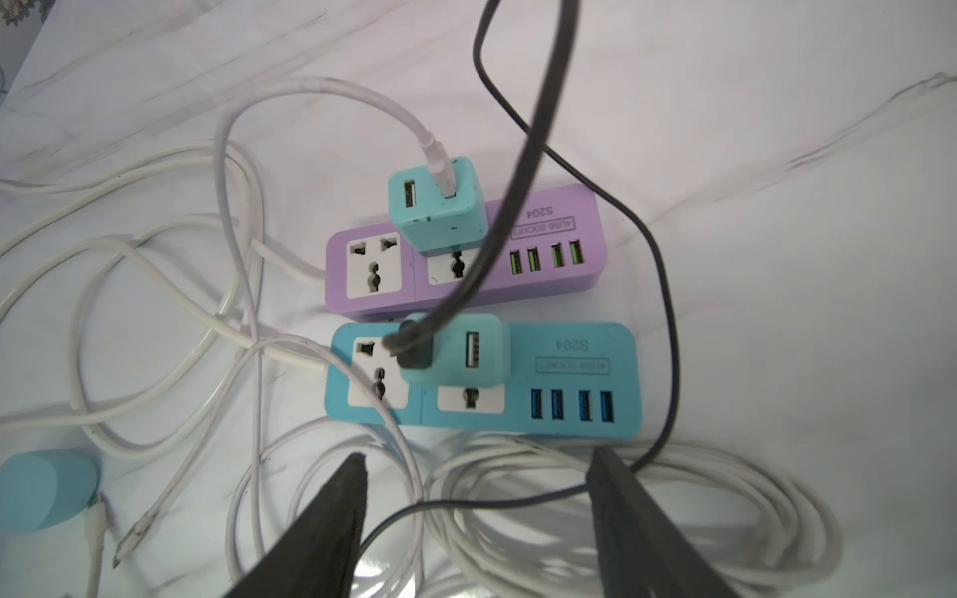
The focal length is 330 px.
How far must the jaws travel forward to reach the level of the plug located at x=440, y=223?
Around 0.082 m

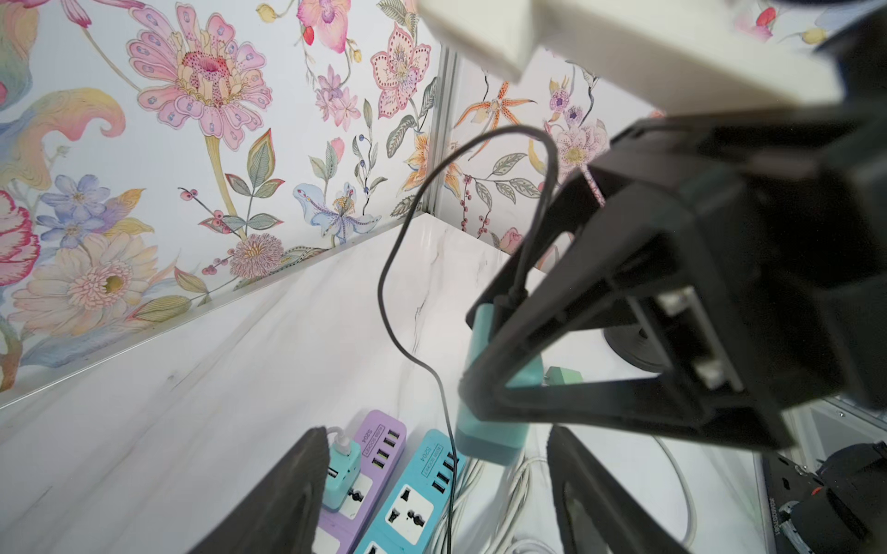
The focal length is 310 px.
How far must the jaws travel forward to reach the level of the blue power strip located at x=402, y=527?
Around 0.084 m

